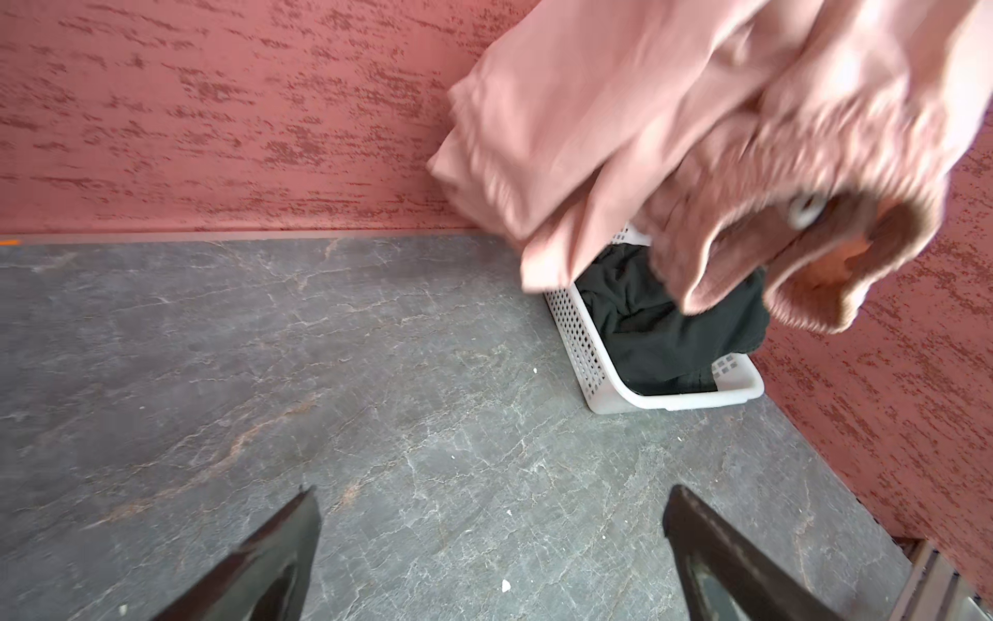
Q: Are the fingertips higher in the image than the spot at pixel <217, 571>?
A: Yes
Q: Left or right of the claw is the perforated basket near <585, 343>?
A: Right
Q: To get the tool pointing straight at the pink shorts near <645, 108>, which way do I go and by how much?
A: Right 96 mm, up 94 mm
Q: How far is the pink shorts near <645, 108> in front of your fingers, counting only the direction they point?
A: Approximately 178 mm
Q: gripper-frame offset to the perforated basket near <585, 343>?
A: Right 129 mm, down 162 mm, forward 337 mm
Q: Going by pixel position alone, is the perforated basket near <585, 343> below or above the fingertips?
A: Above
